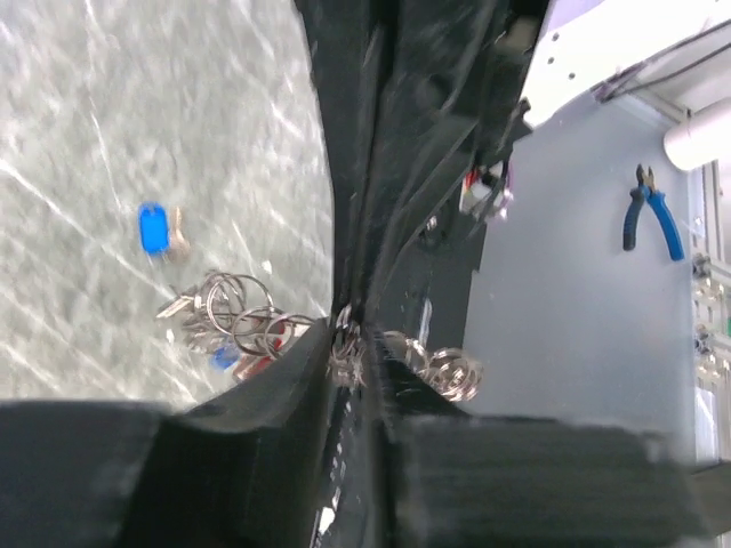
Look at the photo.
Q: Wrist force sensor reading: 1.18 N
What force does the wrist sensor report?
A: The wrist sensor reports a force of 1.18 N.
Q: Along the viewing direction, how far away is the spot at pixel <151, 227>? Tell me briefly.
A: 39.4 centimetres.
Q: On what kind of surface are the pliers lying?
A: The pliers are lying on a plain grey surface.
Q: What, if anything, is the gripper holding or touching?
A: The gripper appears to be touching a cluster of metal rings.
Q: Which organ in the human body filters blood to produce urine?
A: The kidney
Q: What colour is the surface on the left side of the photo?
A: Grey with pale streaks
